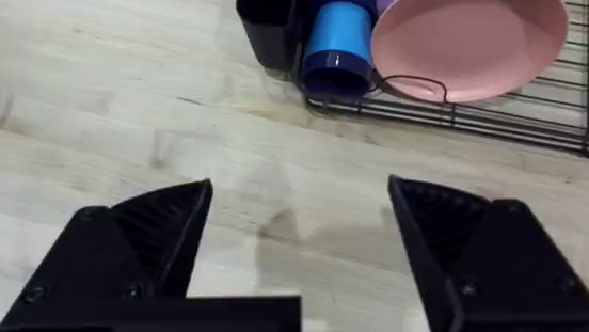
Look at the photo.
The black caddy at <268, 13> has a depth from the camera of 435 millimeters.
Between the rack at <546, 120> and the spot at <480, 142>, the distance is 88 millimeters.
The camera sees the rack at <546, 120> at a depth of 470 millimeters.
The z-distance from the camera to the spot at <37, 148> is 464 millimeters.
The picture puts the spot at <187, 94> at a depth of 477 millimeters.
The spot at <61, 5> sits 502 millimeters from the camera.
Looking through the camera, the spot at <480, 142> is about 465 millimeters away.
